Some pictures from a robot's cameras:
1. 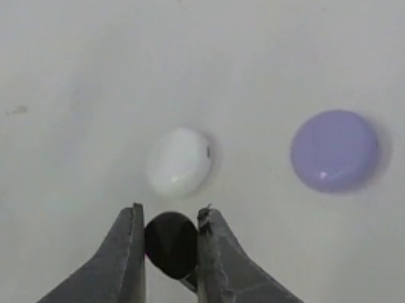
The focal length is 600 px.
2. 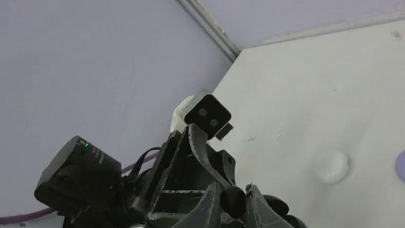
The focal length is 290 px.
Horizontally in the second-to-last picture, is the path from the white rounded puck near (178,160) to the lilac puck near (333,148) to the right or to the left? right
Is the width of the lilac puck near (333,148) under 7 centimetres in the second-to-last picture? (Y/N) Y
